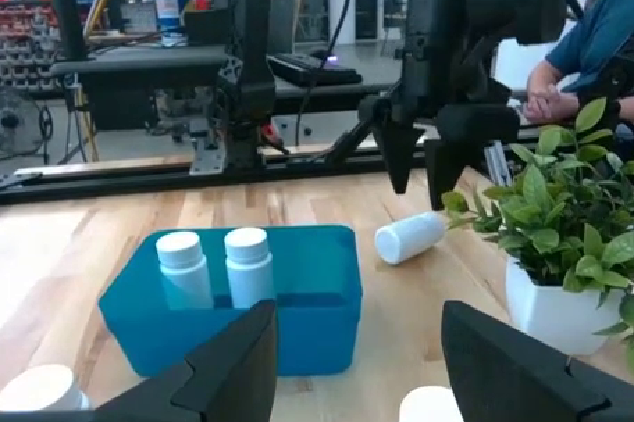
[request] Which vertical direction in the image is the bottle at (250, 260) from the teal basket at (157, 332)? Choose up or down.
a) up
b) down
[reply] a
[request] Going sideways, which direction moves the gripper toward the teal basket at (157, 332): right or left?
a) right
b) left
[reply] b
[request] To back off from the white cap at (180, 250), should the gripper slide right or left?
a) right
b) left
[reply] a
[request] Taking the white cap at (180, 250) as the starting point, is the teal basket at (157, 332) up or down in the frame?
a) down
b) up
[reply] a
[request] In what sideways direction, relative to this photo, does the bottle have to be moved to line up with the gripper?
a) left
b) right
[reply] b
